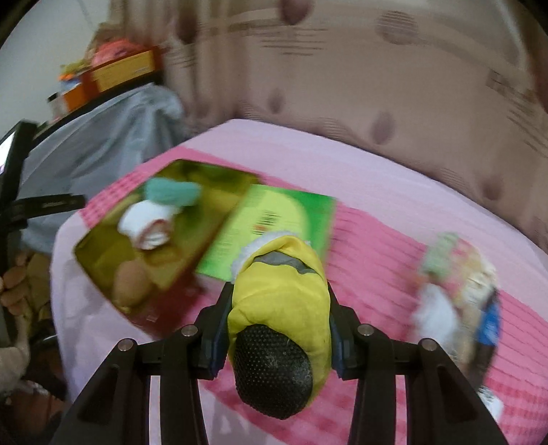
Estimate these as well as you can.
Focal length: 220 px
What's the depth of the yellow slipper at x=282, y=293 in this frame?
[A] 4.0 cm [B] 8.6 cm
[B]
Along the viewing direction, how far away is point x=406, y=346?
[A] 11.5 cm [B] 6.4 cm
[B]
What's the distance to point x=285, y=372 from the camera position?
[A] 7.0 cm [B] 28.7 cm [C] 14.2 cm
[A]
